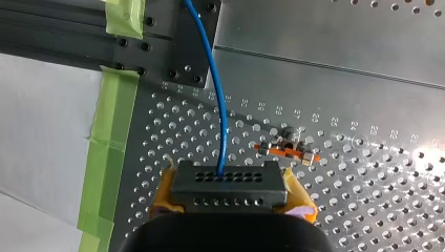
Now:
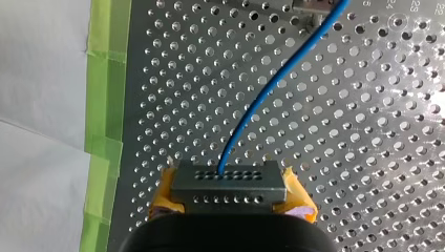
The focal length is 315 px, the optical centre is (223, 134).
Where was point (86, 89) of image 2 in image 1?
[85, 172]
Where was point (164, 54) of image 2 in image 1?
[159, 147]
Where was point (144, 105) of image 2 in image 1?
[137, 190]
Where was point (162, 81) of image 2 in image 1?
[155, 171]
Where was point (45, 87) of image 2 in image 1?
[47, 166]
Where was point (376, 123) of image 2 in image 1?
[343, 225]
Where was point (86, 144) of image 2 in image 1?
[80, 221]
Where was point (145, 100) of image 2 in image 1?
[139, 186]
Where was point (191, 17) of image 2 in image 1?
[186, 119]
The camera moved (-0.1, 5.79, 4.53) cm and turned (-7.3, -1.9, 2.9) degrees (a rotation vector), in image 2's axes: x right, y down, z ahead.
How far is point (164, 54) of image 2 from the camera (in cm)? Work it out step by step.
Match in image 1: (159, 147)
Lens distortion: small
Without the rotation = (159, 147) rotated by (7.3, 1.9, -2.9) degrees = (169, 110)
Shift in y = 110 - 54 = 56 px
Pixels from centre = 110 - 134 = -24 px
Depth = (focal length * move down - pixels from centre * move ahead) / shift = (315 * 5.79 - (-24) * 4.53) / 56 = (1823.85 - (-108.72)) / 56 = 1932.57 / 56 = 34.5 cm
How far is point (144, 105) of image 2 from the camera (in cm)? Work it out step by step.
Match in image 1: (137, 190)
Lens distortion: small
Without the rotation = (137, 190) rotated by (7.3, 1.9, -2.9) degrees = (151, 153)
Shift in y = 153 - 105 = 48 px
Pixels from centre = 153 - 134 = 19 px
Depth = (focal length * move down - pixels from centre * move ahead) / shift = (315 * 5.79 - 19 * 4.53) / 48 = (1823.85 - 86.07) / 48 = 1737.78 / 48 = 36.2 cm
